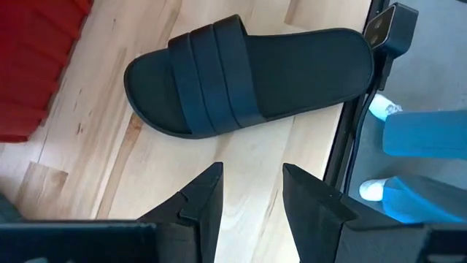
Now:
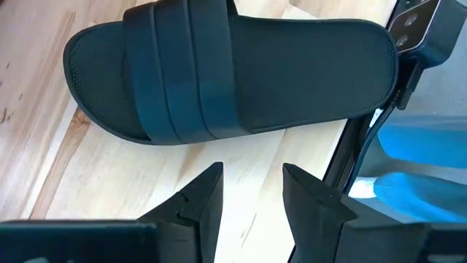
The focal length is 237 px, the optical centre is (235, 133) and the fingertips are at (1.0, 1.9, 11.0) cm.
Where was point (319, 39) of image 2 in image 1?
[310, 45]
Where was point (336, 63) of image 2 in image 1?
[325, 61]
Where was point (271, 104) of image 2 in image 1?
[281, 94]
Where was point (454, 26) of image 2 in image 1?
[409, 25]
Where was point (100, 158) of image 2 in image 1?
[150, 154]
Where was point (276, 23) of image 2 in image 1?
[277, 37]
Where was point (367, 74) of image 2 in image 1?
[350, 67]
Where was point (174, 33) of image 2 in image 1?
[206, 52]
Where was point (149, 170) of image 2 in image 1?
[189, 160]
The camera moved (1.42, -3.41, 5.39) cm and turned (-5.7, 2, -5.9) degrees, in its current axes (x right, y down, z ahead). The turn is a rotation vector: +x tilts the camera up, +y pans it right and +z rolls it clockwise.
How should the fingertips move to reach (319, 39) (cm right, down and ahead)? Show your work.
Match in image 1: (310, 45)
Lens distortion: small
With the camera's turn undone = (310, 45) rotated by (5.7, -2, 5.9) degrees = (314, 26)
Parallax in y = 26 - 39 = -13 px
Pixels from centre = 26 - 133 = -107 px
Depth = (focal length * move down - pixels from centre * move ahead) / parallax = (237 * (-3.41) - (-107) * 5.39) / (-13) = (-808.17 - (-576.73)) / (-13) = -231.44 / (-13) = 17.8 cm
Right of the camera ≈ 6.4 cm
Down from the camera ≈ -7.2 cm
Offset = (right, down, depth) - fingertips = (6.4, -7.2, 17.8) - (1.0, 1.9, 11.0) = (5.4, -9.1, 6.8) cm
Between the fingers? no
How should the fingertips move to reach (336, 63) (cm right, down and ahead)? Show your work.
Match in image 1: (325, 61)
Lens distortion: small
With the camera's turn undone = (325, 61) rotated by (5.7, -2, 5.9) degrees = (327, 45)
Parallax in y = 45 - 63 = -18 px
Pixels from centre = 45 - 133 = -88 px
Depth = (focal length * move down - pixels from centre * move ahead) / parallax = (237 * (-3.41) - (-88) * 5.39) / (-18) = (-808.17 - (-474.32)) / (-18) = -333.85 / (-18) = 18.5 cm
Right of the camera = (x - centre x) * depth / focal length = (336 - 235) * 18.5 / 237 = 7.9 cm
Down from the camera = (y - centre y) * depth / focal length = (63 - 133) * 18.5 / 237 = -5.5 cm
Offset = (right, down, depth) - fingertips = (7.9, -5.5, 18.5) - (1.0, 1.9, 11.0) = (6.9, -7.4, 7.5) cm
Between the fingers? no
